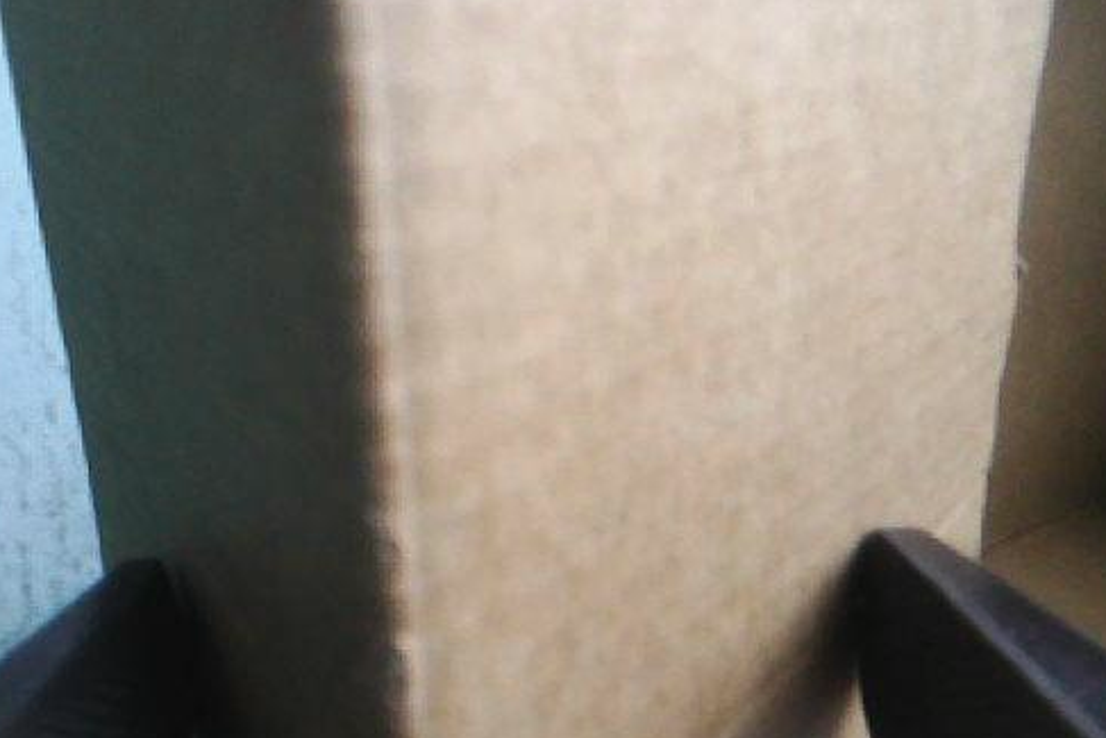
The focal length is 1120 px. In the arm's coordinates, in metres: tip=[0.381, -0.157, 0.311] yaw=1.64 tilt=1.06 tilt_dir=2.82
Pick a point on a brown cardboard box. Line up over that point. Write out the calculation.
Brown cardboard box: pixel (532, 212)
Spot straight below the gripper: (526, 626)
Offset right in the image ≈ -0.035 m
Offset up in the image ≈ 0.007 m
Image right, in the arm's axes = (cos(yaw), sin(yaw)) = (cos(1.64), sin(1.64)) = (-0.069, 0.998)
Image up, in the arm's axes = (-sin(yaw), cos(yaw)) = (-0.998, -0.069)
Move = offset right · image right + offset up · image up = -0.035 · (-0.069, 0.998) + 0.007 · (-0.998, -0.069) = (-0.005, -0.035) m
Goal = tip + move = (0.381, -0.157) + (-0.005, -0.035) = (0.376, -0.192) m
Length of the move = √((-0.005)² + (-0.035)²) = 0.035 m
Already lined up (within 0.02 m)? 0.035 ≥ 0.02, so no
